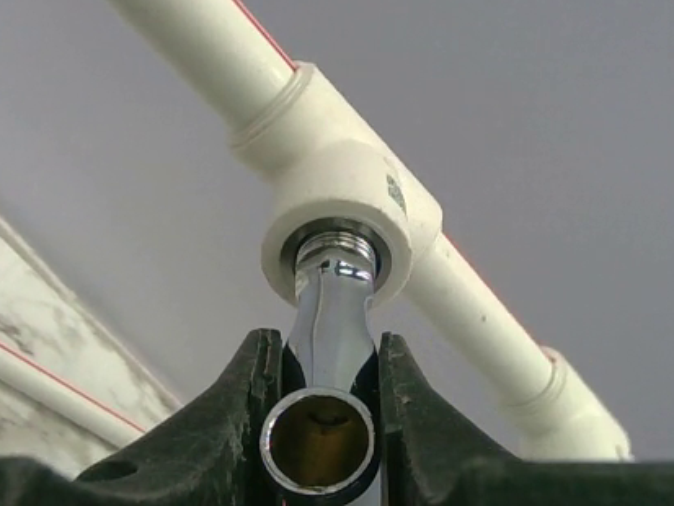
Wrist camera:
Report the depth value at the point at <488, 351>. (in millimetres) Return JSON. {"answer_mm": 218}
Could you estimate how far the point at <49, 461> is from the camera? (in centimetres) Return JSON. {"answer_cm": 49.7}
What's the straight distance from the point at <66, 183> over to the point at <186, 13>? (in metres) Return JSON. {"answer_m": 0.468}
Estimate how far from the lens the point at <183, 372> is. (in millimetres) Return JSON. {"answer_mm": 645}
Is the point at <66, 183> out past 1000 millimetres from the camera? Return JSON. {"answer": false}
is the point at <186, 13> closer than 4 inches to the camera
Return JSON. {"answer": false}
